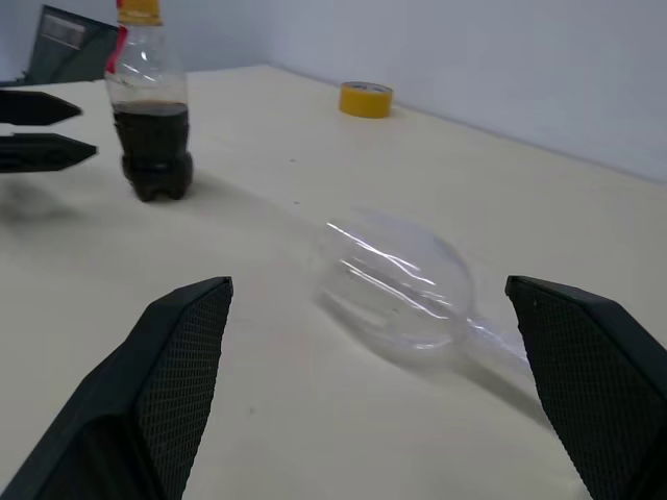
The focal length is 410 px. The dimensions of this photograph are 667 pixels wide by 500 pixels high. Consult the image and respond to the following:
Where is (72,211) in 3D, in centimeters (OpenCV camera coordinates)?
(-21.9, -3.3, 35.2)

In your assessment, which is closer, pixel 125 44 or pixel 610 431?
pixel 610 431

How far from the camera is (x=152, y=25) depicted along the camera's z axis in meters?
0.312

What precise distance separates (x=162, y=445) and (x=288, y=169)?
16.91 inches

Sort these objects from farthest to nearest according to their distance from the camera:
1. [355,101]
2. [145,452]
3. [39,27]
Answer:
[39,27] > [355,101] > [145,452]

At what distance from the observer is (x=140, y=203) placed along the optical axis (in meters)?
0.376

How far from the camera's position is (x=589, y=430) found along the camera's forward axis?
71mm

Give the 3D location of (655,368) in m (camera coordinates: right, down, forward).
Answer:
(0.049, 0.018, 0.061)

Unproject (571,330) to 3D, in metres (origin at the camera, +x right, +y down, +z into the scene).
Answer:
(0.046, 0.015, 0.077)

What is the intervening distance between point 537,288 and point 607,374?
2.6 cm

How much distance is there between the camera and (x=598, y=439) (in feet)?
0.226

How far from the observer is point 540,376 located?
0.289ft

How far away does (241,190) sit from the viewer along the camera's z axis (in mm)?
417

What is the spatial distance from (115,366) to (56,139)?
31.8 centimetres

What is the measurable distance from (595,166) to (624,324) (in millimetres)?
705

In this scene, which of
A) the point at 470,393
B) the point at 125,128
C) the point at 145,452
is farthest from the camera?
the point at 125,128

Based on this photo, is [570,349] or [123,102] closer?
[570,349]

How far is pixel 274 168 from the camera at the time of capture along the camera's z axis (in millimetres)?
472

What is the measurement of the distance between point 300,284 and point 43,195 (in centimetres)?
25.7

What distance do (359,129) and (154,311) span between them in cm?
61.9

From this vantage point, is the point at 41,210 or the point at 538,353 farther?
the point at 41,210

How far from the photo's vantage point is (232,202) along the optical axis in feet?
1.296

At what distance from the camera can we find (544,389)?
0.086 meters
